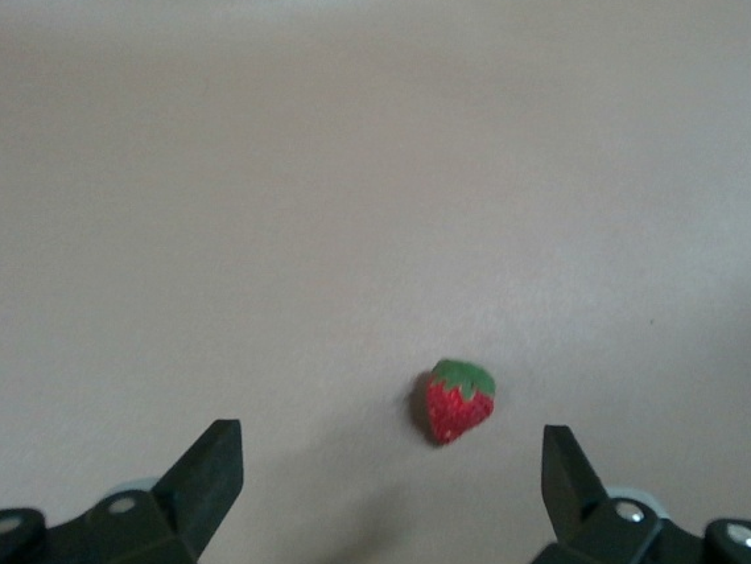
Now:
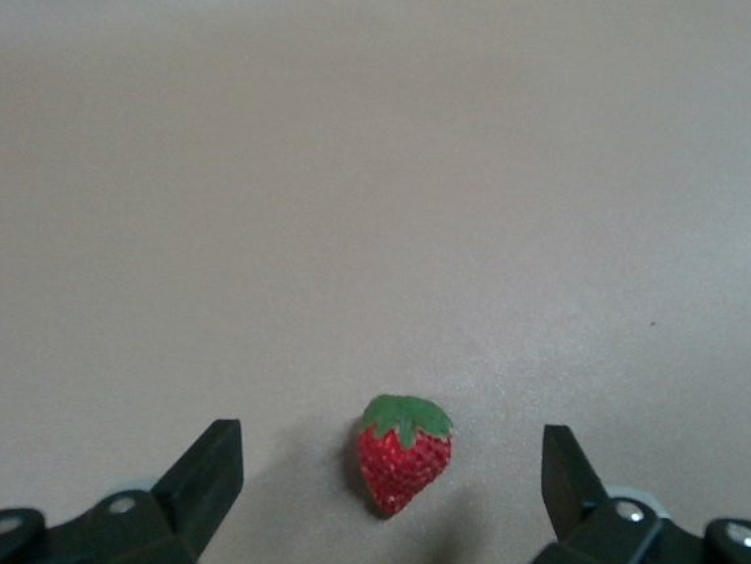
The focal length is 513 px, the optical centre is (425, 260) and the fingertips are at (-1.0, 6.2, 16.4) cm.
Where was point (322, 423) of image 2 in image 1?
[397, 373]
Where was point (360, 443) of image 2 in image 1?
[430, 393]
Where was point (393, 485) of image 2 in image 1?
[452, 425]
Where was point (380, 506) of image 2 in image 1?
[438, 438]
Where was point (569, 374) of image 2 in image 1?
[582, 355]
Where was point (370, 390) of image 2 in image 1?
[434, 352]
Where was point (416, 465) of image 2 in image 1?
[471, 413]
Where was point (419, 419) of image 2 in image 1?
[476, 381]
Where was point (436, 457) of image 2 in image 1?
[484, 409]
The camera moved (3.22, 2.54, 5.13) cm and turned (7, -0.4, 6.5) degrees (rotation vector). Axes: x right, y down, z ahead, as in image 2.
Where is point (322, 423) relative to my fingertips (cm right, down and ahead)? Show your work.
Match in image 1: (397, 373)
Lens distortion: small
Without the rotation = (397, 373) rotated by (-7, 0.4, -6.5) degrees = (417, 443)
Disparity in x = 417 − 322 = 95 px
Pixels from centre = 417 − 425 = -8 px
Depth = (focal length × move right − pixels from centre × move ahead) / disparity = (513 × 3.22 − (-8) × 5.13) / 95 = (1651.86 − (-41.04)) / 95 = 1692.9 / 95 = 17.8 cm
Right of the camera = (x − centre x) × depth / focal length = (322 − 425) × 17.8 / 513 = -3.6 cm
Down from the camera = (y − centre y) × depth / focal length = (423 − 260) × 17.8 / 513 = 5.7 cm
From the fingertips = (right, down, depth) − fingertips = (-3.6, 5.7, 17.8) − (-1.0, 6.2, 16.4) = (-2.6, -0.5, 1.4) cm
Between the fingers? maybe
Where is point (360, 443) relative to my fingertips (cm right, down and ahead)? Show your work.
Match in image 1: (430, 393)
Lens distortion: small
Without the rotation = (430, 393) rotated by (-7, 0.4, -6.5) degrees = (453, 461)
Disparity in x = 453 − 360 = 93 px
Pixels from centre = 453 − 425 = 28 px
Depth = (focal length × move right − pixels from centre × move ahead) / disparity = (513 × 3.22 − 28 × 5.13) / 93 = (1651.86 − 143.64) / 93 = 1508.22 / 93 = 16.2 cm
Right of the camera = (x − centre x) × depth / focal length = (360 − 425) × 16.2 / 513 = -2.1 cm
Down from the camera = (y − centre y) × depth / focal length = (443 − 260) × 16.2 / 513 = 5.8 cm
From the fingertips = (right, down, depth) − fingertips = (-2.1, 5.8, 16.2) − (-1.0, 6.2, 16.4) = (-1.1, -0.4, -0.2) cm
Between the fingers? yes
